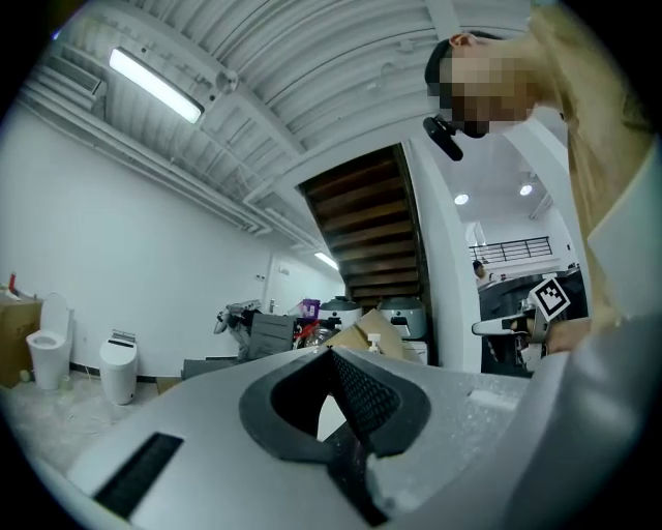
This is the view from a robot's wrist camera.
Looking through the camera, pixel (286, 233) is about 3.12 m away.
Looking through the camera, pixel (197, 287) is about 1.88 m away.
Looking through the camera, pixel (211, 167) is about 1.75 m away.
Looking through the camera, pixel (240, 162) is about 1.56 m away.
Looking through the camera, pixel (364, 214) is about 2.03 m away.
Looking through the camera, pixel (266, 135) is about 1.43 m away.
